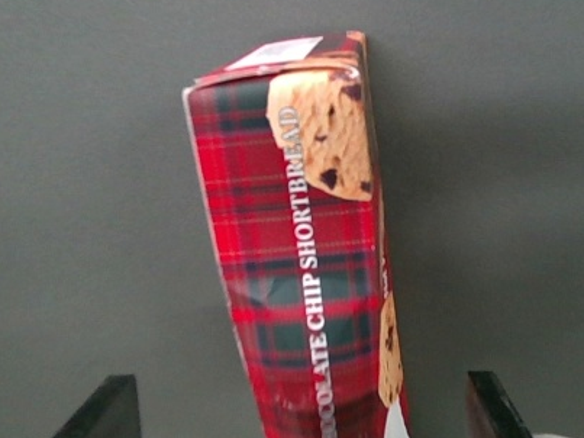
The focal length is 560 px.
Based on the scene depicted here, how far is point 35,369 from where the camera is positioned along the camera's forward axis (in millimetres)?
272

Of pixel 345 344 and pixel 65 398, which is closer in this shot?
pixel 345 344

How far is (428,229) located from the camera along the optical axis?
0.765 feet

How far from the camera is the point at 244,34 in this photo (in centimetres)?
21.0

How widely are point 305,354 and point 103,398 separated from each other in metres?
0.05

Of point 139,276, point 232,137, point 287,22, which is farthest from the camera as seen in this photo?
point 139,276

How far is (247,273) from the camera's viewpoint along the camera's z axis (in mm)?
132

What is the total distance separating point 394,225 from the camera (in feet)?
0.77

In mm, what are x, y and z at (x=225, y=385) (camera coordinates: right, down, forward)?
(-30, 76, 266)

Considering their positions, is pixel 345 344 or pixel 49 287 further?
pixel 49 287

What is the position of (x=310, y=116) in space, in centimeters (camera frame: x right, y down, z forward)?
(0.4, -2.1, 11.7)

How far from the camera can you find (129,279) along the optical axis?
0.25 m

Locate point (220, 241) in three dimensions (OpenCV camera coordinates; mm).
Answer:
(-16, 5, 131)

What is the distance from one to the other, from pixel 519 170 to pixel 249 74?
5.71 inches

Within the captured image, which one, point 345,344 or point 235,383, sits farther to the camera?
point 235,383

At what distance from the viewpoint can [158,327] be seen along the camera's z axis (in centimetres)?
25.9

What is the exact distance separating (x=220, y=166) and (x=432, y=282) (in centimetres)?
14.6

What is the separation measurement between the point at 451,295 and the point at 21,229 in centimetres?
18.7

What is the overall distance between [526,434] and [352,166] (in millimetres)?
66

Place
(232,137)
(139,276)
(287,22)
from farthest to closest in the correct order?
(139,276)
(287,22)
(232,137)

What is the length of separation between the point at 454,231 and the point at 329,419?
0.12 m

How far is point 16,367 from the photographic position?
0.27 m

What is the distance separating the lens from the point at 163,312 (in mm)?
256
